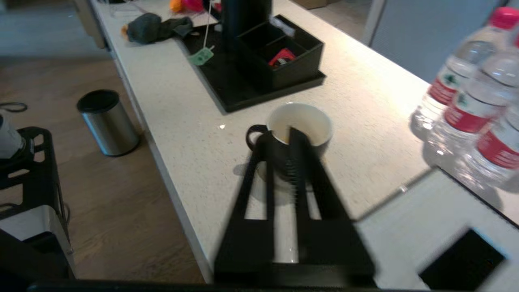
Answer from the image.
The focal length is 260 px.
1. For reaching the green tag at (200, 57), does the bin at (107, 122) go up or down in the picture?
up
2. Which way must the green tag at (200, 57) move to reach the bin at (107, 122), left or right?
left
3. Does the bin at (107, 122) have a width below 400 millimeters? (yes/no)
yes
